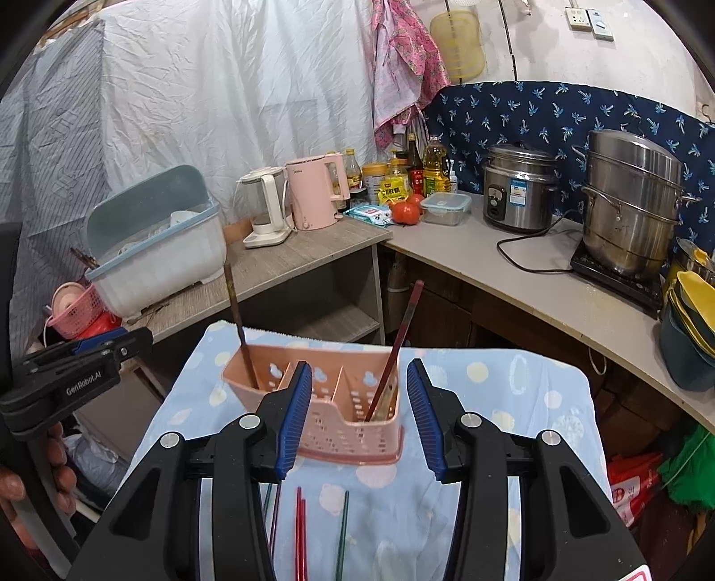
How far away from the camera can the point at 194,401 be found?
0.400 metres

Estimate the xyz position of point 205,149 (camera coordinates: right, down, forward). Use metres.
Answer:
(-0.489, -0.481, 0.684)

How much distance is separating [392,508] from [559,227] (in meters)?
0.982

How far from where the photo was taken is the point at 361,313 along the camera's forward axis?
3.411ft

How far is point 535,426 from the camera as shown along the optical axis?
28.6 cm

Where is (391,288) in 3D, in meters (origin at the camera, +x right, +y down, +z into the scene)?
(0.117, -0.046, 1.003)

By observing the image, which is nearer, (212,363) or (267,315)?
(212,363)

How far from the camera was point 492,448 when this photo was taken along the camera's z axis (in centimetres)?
6.2

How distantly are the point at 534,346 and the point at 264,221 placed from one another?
2.790ft

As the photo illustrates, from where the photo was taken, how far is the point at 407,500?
25.4cm

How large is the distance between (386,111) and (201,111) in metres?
0.740

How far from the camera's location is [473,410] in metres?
0.332

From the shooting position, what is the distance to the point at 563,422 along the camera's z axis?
10.75 inches

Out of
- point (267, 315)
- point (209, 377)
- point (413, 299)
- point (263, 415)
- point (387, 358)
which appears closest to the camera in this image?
point (263, 415)

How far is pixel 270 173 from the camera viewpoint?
0.727m

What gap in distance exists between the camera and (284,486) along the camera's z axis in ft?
0.936

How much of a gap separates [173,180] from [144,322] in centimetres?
39.3

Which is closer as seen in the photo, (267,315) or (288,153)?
(288,153)

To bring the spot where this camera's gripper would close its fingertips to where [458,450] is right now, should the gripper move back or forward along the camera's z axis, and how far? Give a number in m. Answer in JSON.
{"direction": "back", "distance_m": 0.062}

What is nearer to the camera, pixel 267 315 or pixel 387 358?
pixel 387 358

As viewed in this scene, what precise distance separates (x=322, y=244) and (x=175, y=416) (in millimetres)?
564

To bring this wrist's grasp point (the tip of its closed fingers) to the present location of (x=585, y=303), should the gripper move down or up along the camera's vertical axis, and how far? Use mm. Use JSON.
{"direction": "up", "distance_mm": 30}

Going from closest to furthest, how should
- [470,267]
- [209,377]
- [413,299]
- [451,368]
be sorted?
[413,299]
[451,368]
[209,377]
[470,267]

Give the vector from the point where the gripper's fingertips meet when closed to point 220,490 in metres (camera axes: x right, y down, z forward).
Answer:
(-0.034, 0.008, -0.081)

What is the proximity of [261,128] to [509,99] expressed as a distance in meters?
0.914

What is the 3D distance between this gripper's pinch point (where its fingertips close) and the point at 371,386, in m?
0.183

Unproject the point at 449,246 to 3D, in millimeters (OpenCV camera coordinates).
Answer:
(245, -147, 715)
